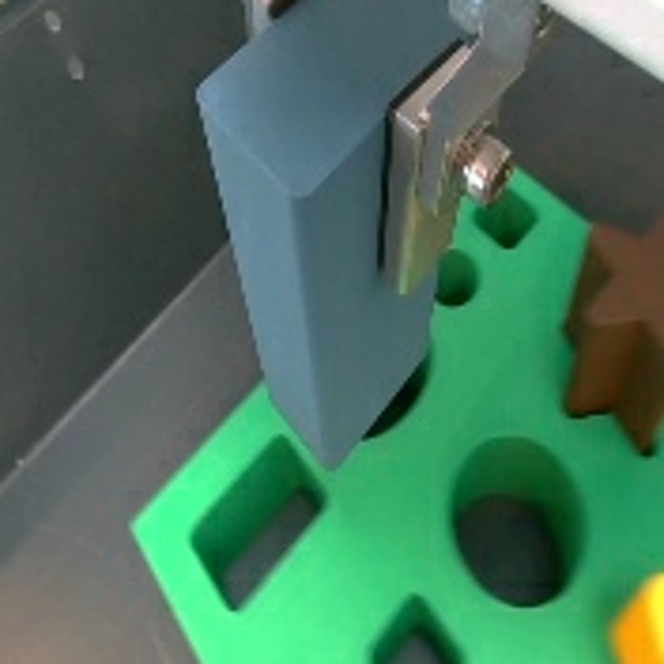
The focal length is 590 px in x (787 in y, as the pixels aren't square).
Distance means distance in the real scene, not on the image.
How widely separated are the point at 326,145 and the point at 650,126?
274 mm

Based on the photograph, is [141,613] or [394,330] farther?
[141,613]

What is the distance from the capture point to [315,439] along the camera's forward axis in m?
0.185

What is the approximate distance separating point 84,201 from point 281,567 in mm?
182

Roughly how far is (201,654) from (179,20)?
0.239m

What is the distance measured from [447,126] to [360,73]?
21 millimetres

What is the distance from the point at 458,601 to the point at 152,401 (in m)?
0.192

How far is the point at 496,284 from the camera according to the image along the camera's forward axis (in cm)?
27.9

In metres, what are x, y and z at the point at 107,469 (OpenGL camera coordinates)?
(-0.122, -0.056, -0.320)

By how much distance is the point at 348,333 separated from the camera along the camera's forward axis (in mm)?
148

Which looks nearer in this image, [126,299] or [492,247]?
[492,247]

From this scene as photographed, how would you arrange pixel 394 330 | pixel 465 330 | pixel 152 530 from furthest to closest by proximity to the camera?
pixel 465 330 > pixel 152 530 > pixel 394 330

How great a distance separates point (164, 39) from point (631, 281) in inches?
9.69

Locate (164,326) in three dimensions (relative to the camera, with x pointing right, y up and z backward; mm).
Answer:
(-102, 3, -356)

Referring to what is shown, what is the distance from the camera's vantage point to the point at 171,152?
13.19 inches

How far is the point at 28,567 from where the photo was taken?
30.3 centimetres

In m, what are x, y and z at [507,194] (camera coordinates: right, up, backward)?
(0.092, 0.054, -0.307)

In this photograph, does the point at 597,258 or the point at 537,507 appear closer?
the point at 597,258

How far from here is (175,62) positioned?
0.320m

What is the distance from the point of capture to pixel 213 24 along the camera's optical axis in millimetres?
326

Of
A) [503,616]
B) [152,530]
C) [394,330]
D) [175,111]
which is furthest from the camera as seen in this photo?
[175,111]

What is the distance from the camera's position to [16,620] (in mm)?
292

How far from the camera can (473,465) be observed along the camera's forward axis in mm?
257
